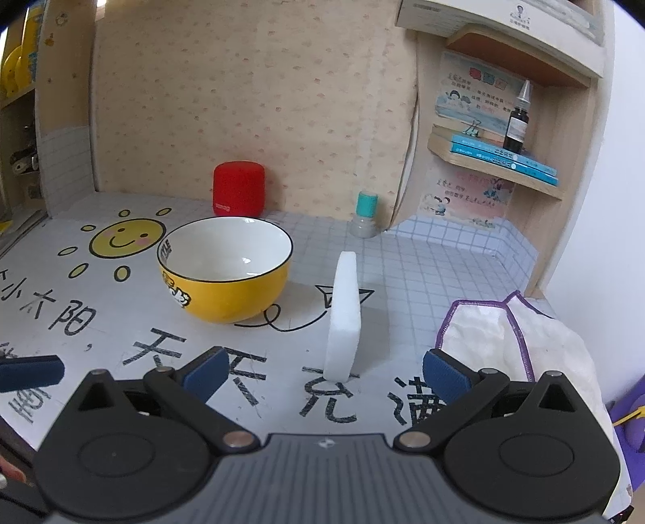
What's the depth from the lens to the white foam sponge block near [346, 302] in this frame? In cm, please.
About 19.8 cm.
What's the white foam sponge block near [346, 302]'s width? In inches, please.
About 0.8 in.
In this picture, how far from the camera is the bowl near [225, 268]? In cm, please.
About 27.4 cm.
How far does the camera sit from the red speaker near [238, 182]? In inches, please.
About 14.9 in.
